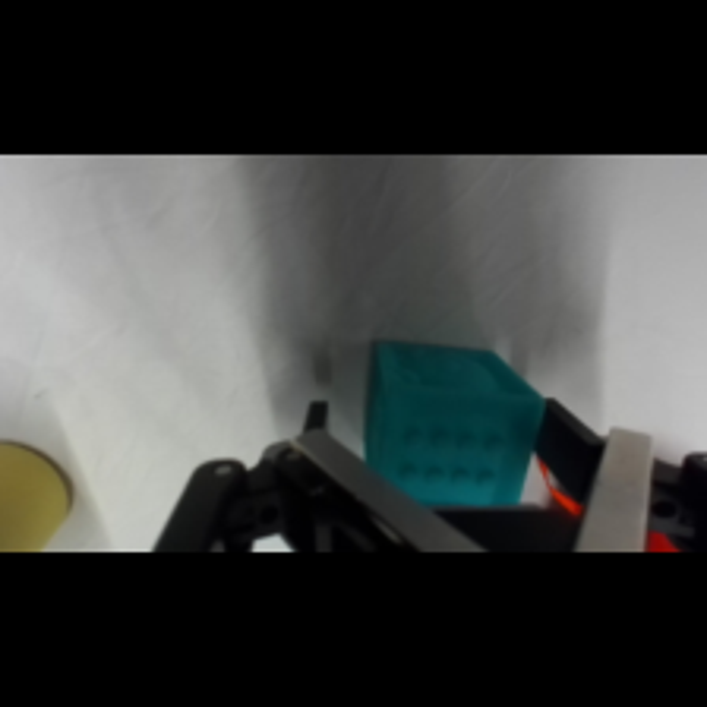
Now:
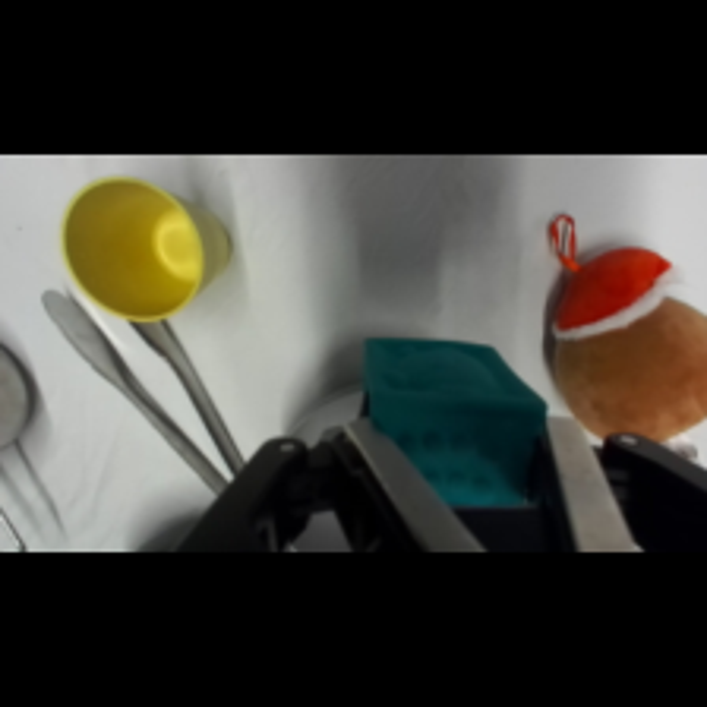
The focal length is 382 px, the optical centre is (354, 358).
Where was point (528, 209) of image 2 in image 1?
hidden
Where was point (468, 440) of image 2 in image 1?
moved
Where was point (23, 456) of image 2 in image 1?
out of view
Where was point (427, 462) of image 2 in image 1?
moved
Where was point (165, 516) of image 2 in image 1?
out of view
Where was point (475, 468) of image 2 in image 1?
moved
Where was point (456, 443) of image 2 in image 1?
moved
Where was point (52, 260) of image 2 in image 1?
out of view
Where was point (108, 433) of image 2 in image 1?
out of view
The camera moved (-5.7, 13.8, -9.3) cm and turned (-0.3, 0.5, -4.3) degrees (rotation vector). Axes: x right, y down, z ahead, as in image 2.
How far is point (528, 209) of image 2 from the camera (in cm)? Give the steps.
Same point in image 1: hidden, so can't triangulate
Estimated depth ≈ 27.5 cm
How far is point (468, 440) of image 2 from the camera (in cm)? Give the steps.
Same point in image 1: it moved, so can't triangulate
Estimated depth ≈ 11.4 cm
